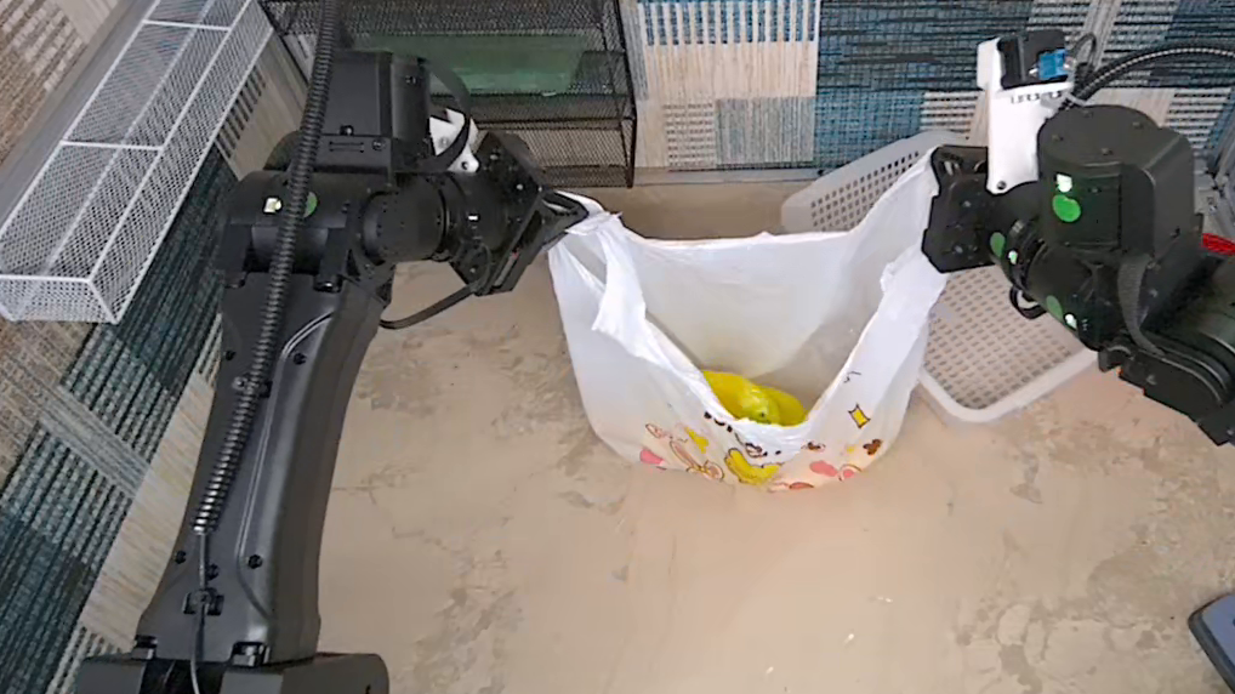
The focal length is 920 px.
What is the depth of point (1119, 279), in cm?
47.0
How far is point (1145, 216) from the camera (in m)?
0.431
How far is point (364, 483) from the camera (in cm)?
95.8
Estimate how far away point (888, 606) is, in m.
0.875
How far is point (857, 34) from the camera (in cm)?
112.0
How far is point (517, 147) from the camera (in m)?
0.633
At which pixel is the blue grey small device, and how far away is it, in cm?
(1216, 618), 84.0 cm
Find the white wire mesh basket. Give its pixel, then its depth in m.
(74, 246), 0.713 m
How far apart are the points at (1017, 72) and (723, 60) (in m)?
0.662
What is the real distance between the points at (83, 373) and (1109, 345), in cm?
82.0
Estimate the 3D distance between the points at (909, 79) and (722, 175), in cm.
28.2
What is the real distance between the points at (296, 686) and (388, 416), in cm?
65.1
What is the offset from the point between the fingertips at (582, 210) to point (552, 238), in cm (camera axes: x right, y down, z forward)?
-1.2, 2.3, -5.3
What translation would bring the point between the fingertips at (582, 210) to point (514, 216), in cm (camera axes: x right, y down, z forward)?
-2.7, 1.0, -9.8
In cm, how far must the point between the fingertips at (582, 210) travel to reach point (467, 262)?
10.6
